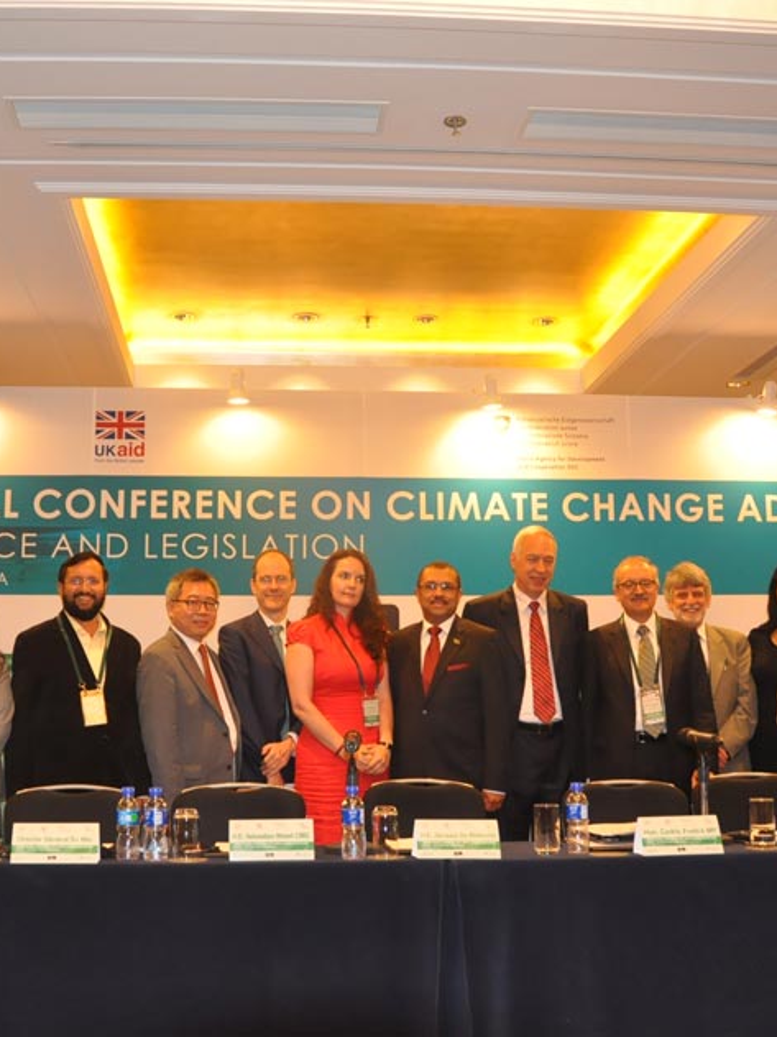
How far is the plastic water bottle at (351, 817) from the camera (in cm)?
276.8
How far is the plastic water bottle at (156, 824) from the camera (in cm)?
278.1
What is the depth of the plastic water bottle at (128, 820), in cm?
277.0
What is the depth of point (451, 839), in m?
2.695
